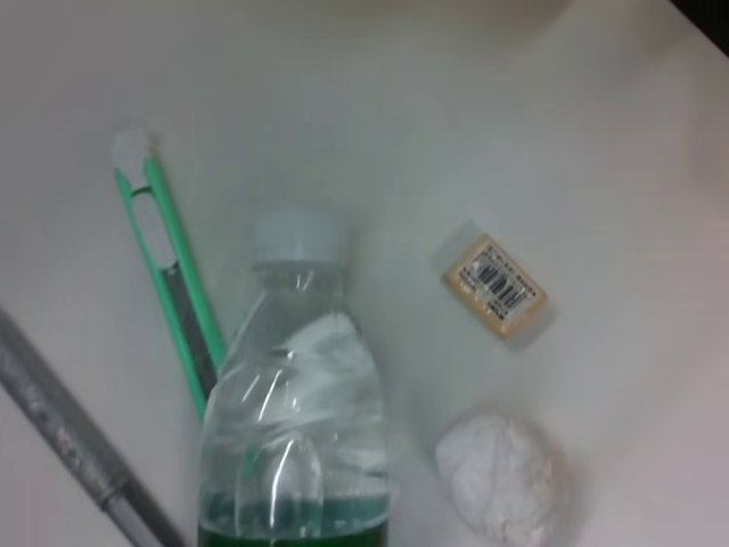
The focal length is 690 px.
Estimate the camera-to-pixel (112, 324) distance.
About 258mm.
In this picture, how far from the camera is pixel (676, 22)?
I'd say 258mm.
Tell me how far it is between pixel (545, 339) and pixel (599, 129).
Approximately 80mm.
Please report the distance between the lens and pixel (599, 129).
I'd say 255mm.
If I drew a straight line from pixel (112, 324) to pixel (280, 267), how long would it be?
Around 80mm, point to point.
